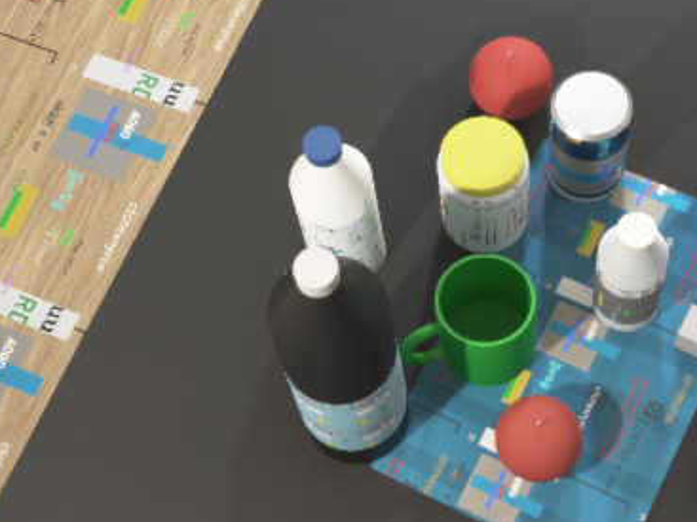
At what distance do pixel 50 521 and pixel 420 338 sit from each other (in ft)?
1.147

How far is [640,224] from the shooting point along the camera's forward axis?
4.039ft

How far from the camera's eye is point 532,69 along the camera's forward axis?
4.560 ft

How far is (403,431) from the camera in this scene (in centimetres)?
132.3

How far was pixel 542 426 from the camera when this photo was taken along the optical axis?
1.258m

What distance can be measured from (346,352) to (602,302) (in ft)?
0.993

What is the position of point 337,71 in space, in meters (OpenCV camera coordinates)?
(-0.011, -0.177, 1.481)

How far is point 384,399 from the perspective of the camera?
1215 millimetres

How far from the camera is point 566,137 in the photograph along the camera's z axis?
130.4cm

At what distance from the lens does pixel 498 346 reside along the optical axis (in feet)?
4.126

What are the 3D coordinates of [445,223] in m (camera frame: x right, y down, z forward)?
(0.084, -0.033, 1.384)

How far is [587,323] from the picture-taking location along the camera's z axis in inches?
53.41

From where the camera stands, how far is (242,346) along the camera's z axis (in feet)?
4.525

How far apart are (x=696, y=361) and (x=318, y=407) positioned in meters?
0.340

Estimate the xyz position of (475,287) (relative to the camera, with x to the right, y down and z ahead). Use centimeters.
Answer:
(10.7, 2.2, 134.1)
